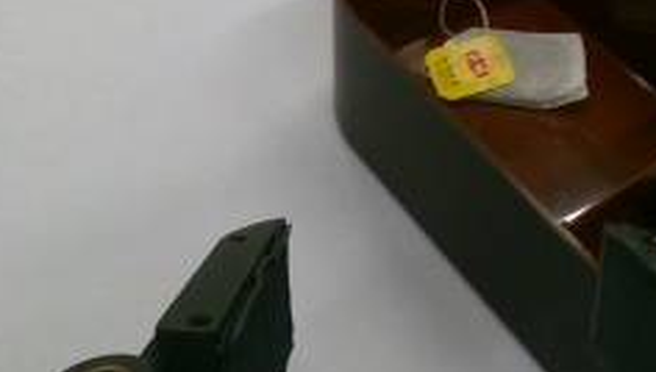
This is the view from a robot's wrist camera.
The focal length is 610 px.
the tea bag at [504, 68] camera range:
24 centimetres
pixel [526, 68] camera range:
24 centimetres
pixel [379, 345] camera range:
19 centimetres
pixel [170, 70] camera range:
26 centimetres
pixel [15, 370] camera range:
19 centimetres
